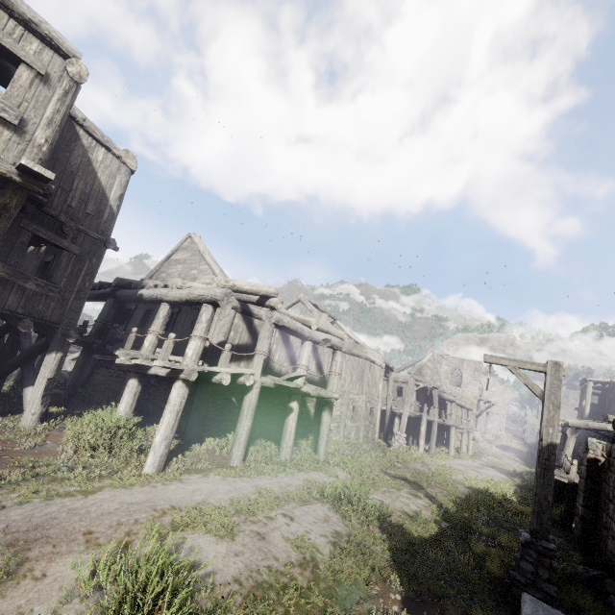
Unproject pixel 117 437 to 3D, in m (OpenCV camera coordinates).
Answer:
(-5.02, 3.45, 8.14)

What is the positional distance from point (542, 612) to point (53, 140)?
11938mm

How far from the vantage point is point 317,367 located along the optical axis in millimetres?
16172

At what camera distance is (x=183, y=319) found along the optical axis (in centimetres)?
1334

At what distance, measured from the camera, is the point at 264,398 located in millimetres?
13148

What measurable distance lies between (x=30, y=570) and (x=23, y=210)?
763cm

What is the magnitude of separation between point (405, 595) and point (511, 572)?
2.82 meters

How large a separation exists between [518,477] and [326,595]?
88.7ft

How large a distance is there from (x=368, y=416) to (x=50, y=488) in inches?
709

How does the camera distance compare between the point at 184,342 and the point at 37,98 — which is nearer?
the point at 37,98

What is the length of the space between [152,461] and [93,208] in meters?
7.11

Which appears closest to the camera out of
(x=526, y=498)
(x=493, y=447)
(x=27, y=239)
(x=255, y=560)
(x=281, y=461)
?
(x=255, y=560)

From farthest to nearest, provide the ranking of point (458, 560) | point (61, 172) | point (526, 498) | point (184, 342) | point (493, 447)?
1. point (493, 447)
2. point (526, 498)
3. point (184, 342)
4. point (61, 172)
5. point (458, 560)

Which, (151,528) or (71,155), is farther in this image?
(71,155)

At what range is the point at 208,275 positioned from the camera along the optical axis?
44.5ft

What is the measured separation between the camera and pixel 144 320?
599 inches

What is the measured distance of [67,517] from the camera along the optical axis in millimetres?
4727

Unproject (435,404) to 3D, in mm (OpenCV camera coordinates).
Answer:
(10723, 8072, 25703)

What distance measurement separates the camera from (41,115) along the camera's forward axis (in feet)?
20.1

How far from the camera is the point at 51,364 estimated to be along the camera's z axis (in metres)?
8.33

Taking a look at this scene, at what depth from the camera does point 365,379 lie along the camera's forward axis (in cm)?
2028

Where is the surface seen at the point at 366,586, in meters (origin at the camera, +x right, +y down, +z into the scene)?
(0.97, 4.57, 5.04)
